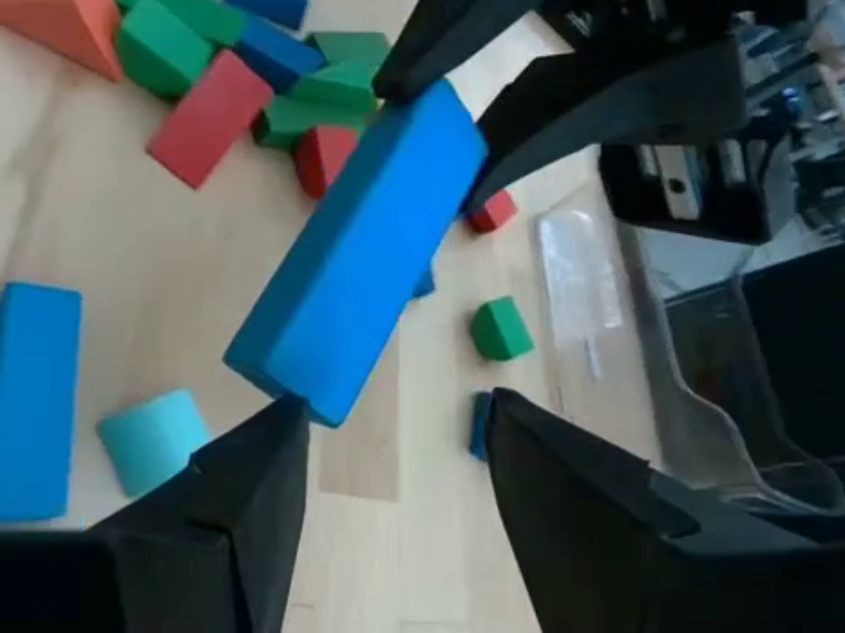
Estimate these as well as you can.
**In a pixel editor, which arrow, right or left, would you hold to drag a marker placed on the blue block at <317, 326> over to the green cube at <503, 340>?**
Right.

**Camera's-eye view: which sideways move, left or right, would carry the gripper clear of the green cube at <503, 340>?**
Left.

